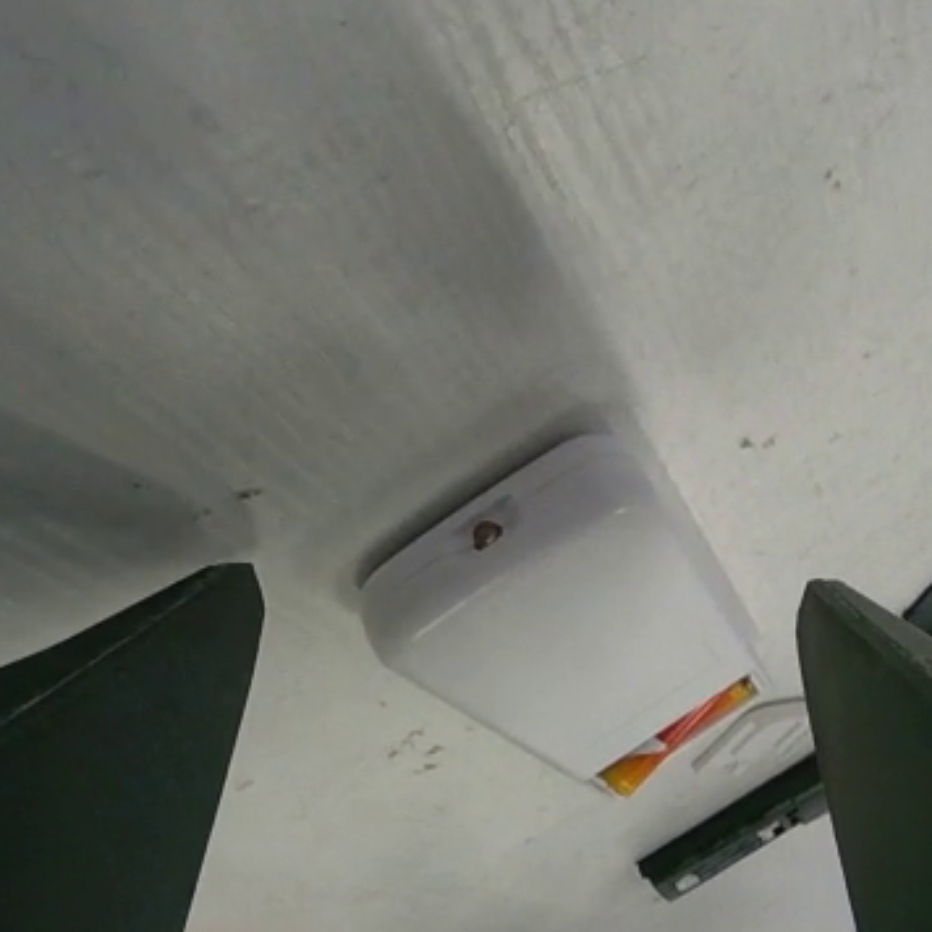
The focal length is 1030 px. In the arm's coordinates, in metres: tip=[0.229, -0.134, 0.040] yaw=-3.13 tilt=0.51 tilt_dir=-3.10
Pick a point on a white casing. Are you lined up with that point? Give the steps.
White casing: pixel (590, 629)
Where the gripper would land: (446, 465)
Error right in the image ~ 0.017 m
Error up in the image ~ -0.039 m
Image right, in the arm's axes = (cos(yaw), sin(yaw)) = (cos(-3.13), sin(-3.13)) = (-1.000, -0.012)
Image up, in the arm's axes = (-sin(yaw), cos(yaw)) = (0.012, -1.000)
Move = error right * image right + error up * image up = 0.017 * (-1.000, -0.012) + (-0.039) * (0.012, -1.000) = (-0.017, 0.039) m
New position = tip + move = (0.229, -0.134) + (-0.017, 0.039) = (0.212, -0.095) m
Length of the move = sqrt((-0.017)**2 + 0.039**2) = 0.043 m
Lined up (within 0.02 m)? 0.043 >= 0.02, so no
